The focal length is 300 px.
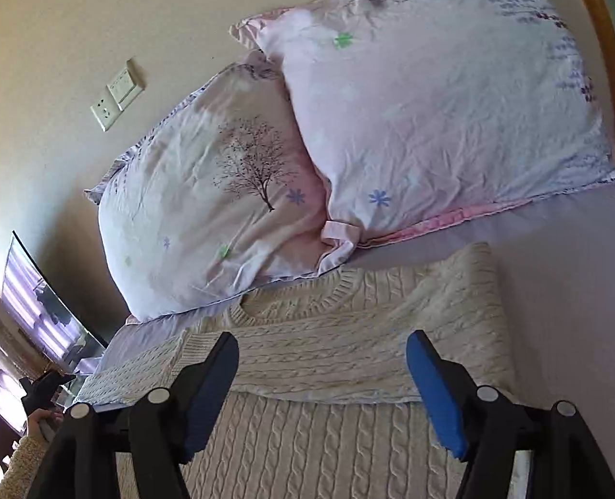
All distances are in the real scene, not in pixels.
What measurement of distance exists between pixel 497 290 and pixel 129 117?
0.72 meters

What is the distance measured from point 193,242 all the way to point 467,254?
38.1 cm

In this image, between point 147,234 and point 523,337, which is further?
point 147,234

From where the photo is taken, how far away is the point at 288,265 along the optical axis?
0.41m

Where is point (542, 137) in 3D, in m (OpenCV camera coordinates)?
(0.255, -0.129, 0.232)

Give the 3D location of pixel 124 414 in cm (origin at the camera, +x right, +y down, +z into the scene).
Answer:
(-5.8, 5.0, 6.8)

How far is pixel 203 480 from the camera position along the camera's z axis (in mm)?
208

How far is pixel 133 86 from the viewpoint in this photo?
0.47 meters

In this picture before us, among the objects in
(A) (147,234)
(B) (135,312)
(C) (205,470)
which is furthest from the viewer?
(B) (135,312)

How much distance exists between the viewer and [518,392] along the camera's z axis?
0.500ft

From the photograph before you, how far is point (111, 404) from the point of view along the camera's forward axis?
1.300 ft

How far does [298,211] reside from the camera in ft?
1.35

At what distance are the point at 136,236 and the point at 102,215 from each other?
175mm

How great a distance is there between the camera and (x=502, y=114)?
0.778ft

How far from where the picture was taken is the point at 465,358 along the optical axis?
182mm

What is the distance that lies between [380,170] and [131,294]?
54.4 centimetres

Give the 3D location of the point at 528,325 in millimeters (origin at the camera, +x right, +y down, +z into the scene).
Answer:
(180, 61, 187)

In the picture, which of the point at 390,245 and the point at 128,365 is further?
the point at 128,365

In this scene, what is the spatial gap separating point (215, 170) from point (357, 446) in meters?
0.38

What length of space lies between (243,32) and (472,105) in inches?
15.18

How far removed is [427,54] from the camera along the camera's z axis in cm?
24.2

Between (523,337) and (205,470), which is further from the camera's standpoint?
(205,470)

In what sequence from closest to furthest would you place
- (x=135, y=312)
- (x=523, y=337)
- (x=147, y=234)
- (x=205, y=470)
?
(x=523, y=337) < (x=205, y=470) < (x=147, y=234) < (x=135, y=312)
